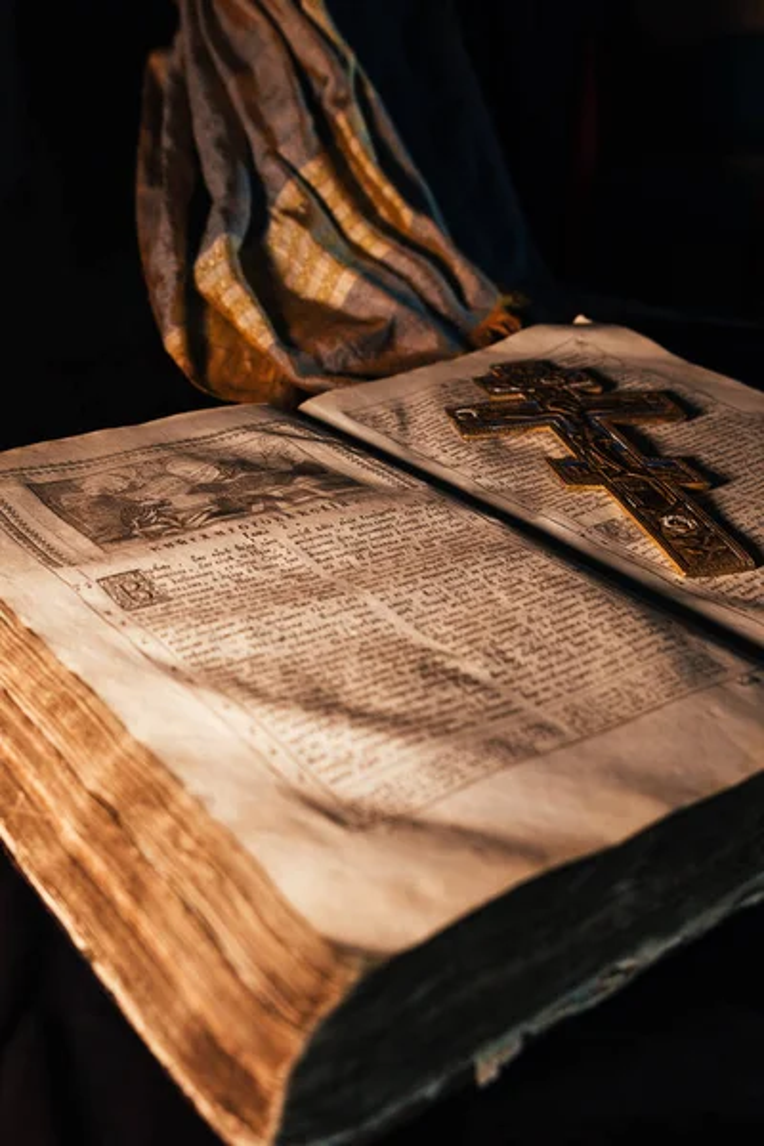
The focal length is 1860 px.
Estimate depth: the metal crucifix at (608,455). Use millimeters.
around 845 millimeters
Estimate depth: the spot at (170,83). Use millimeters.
around 1098 millimeters
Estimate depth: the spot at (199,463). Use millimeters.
around 803 millimeters
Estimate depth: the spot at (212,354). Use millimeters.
around 1025 millimeters
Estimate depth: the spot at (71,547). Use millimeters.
around 729 millimeters
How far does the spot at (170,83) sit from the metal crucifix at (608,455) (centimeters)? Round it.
around 41 centimeters
